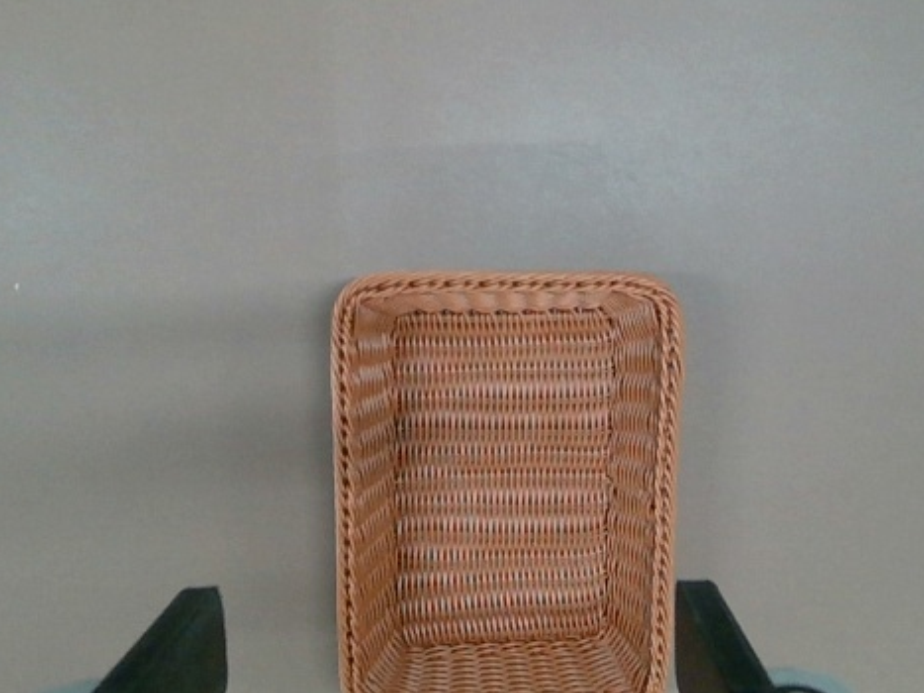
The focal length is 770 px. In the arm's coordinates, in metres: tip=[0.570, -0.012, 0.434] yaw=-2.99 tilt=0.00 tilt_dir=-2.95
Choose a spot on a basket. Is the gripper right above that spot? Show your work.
Basket: at (507, 402)
Spot straight below the gripper: (481, 332)
Gap right in the picture ≈ 0.020 m
Gap up in the picture ≈ -0.056 m
Picture right, in the arm's axes = (cos(yaw), sin(yaw)) = (cos(-2.99), sin(-2.99)) = (-0.989, -0.151)
Picture up, in the arm's axes = (-sin(yaw), cos(yaw)) = (0.151, -0.989)
Move = gap right × picture right + gap up × picture up = 0.020 × (-0.989, -0.151) + (-0.056) × (0.151, -0.989) = (-0.028, 0.052) m
Target = tip + move = (0.570, -0.012) + (-0.028, 0.052) = (0.542, 0.040) m
Length of the move = √((-0.028)² + 0.052²) = 0.059 m
Lined up (within 0.02 m)? 0.059 ≥ 0.02, so no
